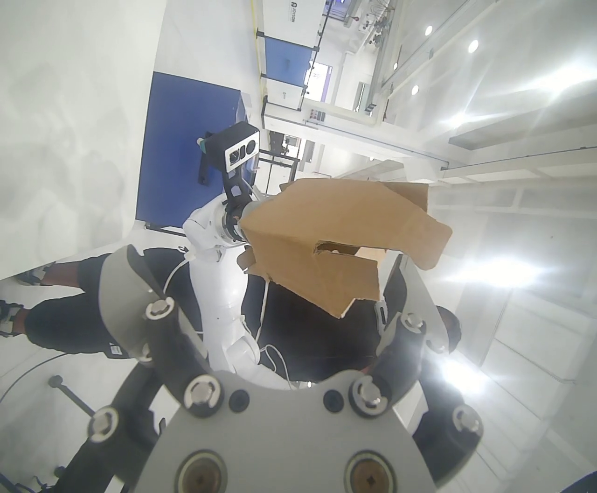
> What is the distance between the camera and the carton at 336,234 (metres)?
0.13 metres
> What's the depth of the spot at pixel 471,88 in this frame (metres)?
3.91 metres
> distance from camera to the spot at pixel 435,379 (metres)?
0.07 metres
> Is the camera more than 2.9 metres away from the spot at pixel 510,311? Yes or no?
yes
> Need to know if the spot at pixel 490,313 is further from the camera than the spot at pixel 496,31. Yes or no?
yes
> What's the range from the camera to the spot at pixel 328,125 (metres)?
5.39 metres
